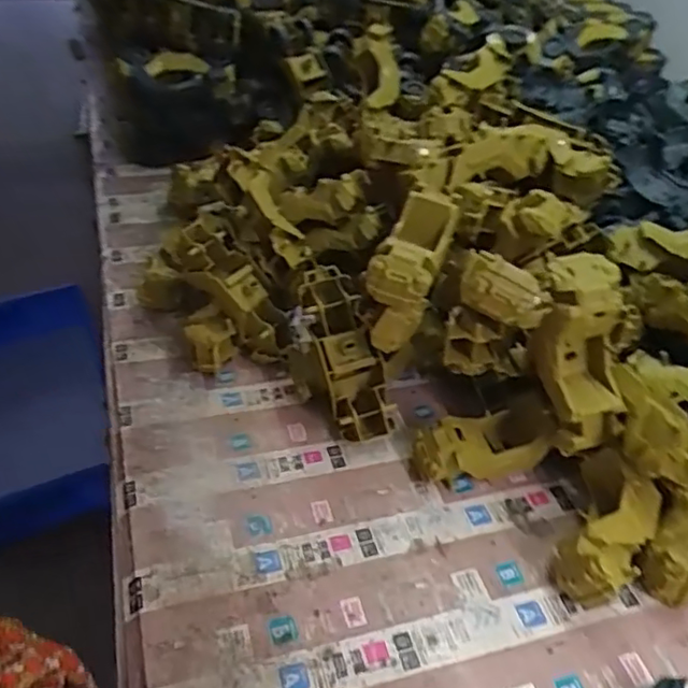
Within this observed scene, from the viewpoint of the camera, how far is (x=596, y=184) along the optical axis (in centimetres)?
74.4

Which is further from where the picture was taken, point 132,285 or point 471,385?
point 132,285

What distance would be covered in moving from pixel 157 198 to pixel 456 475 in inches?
27.45

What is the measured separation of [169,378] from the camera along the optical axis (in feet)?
2.32

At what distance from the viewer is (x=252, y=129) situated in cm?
105.6

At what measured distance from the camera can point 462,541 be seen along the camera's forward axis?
1.849 feet

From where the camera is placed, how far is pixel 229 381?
27.87 inches

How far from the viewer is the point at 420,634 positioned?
0.50 m

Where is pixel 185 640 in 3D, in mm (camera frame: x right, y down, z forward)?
(-118, 220, 484)

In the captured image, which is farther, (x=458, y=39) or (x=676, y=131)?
(x=458, y=39)

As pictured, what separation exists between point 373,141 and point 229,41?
0.48m

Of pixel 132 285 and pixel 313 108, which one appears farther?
pixel 313 108

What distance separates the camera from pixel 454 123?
0.87 meters

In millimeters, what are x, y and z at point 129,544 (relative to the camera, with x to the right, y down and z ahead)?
(-180, 169, 547)

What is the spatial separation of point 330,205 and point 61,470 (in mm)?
957

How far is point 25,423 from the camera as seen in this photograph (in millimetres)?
1529

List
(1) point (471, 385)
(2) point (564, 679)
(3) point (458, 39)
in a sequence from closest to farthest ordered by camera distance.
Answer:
1. (2) point (564, 679)
2. (1) point (471, 385)
3. (3) point (458, 39)

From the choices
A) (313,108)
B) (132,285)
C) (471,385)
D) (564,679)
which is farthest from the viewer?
(313,108)

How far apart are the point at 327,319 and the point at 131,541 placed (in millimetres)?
277

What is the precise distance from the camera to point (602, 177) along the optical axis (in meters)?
0.74

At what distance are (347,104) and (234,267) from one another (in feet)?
1.25

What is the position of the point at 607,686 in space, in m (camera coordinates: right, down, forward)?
(0.192, 0.249, 0.474)

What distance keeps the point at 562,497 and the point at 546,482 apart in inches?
0.81
